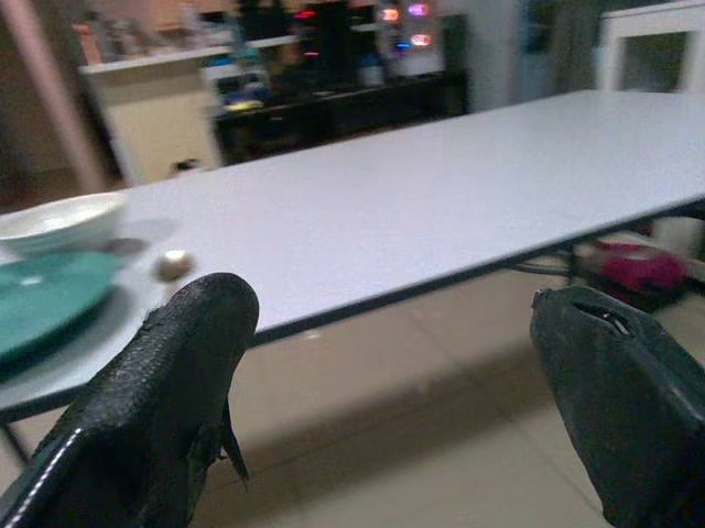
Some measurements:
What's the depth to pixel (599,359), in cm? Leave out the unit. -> 7.4
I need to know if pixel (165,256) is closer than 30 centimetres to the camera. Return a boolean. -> false
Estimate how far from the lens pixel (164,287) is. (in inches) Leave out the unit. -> 17.0
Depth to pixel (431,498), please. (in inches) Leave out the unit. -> 33.2
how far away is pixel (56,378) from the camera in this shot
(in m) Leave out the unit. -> 0.325
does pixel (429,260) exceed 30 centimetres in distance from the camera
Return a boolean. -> true
